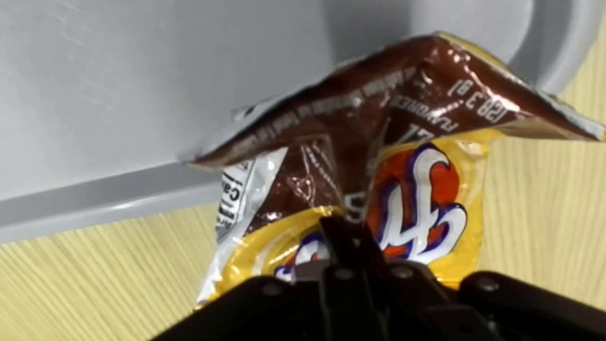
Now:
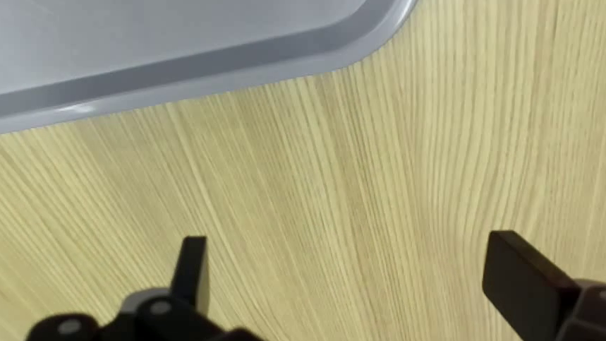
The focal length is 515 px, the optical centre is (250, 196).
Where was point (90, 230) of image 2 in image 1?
[154, 325]
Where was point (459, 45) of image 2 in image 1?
out of view
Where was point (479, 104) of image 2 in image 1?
out of view
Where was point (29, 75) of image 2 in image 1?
[94, 167]
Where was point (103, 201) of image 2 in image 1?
[170, 295]
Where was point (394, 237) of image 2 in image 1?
hidden
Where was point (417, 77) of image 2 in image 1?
[553, 154]
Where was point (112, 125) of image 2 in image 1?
[185, 216]
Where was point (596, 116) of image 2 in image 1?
out of view
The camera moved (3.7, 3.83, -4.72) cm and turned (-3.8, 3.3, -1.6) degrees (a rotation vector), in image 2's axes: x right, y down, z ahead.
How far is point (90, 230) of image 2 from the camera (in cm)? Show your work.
In image 1: (154, 325)
Lens distortion: small
Without the rotation = (154, 325) rotated by (3.8, -3.3, 1.6) degrees = (121, 288)
Disparity in y = 288 - 230 = 58 px
Pixels from centre = 288 - 196 = 92 px
Depth = (focal length * move down - pixels from centre * move ahead) / disparity = (515 * 3.83 - 92 * (-4.72)) / 58 = (1972.45 - (-434.24)) / 58 = 2406.69 / 58 = 41.5 cm
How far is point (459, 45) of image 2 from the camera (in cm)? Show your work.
In image 1: out of view, so can't triangulate
Depth by eye ~ 29.9 cm
